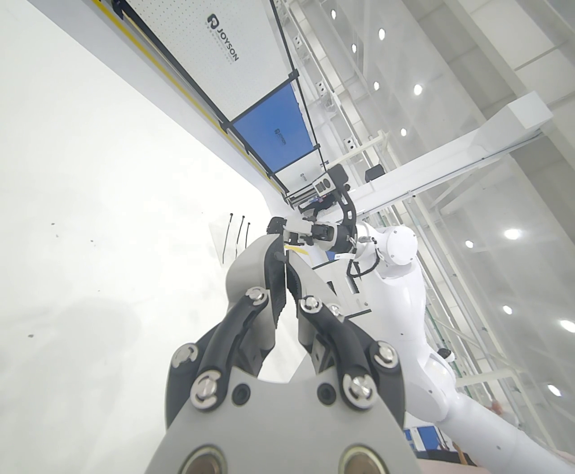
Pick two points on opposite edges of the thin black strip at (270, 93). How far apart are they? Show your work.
Actual span: about 80.3 cm
Edge pixels: (234, 123), (298, 71)
Span in pixels = sqrt((298 - 234)^2 + (123 - 71)^2) = 82 px
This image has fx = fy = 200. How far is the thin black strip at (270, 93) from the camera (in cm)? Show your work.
Distance = focal length * actual span / span in pixels = 200 * 80.3 / 82 = 195.9 cm
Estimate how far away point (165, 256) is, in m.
0.266
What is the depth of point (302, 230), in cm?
33.2
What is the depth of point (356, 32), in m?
3.581
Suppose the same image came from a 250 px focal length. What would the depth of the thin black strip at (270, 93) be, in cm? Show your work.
Distance = focal length * actual span / span in pixels = 250 * 80.3 / 82 = 244.8 cm
